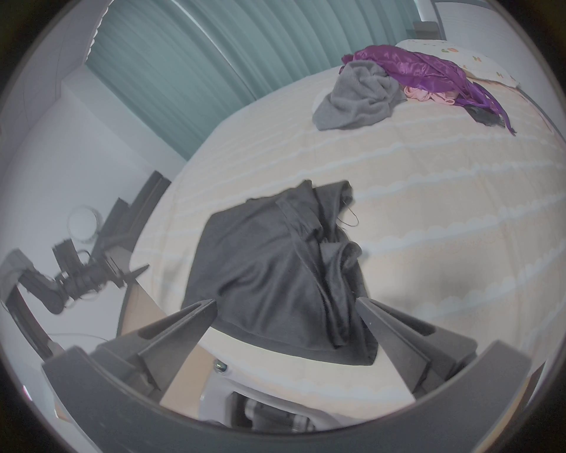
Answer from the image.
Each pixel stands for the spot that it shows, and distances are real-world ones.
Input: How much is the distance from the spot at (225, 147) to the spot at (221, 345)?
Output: 70.4 cm
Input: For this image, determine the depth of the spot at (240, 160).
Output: 43.9 cm
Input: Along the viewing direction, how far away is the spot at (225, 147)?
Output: 61.2 cm
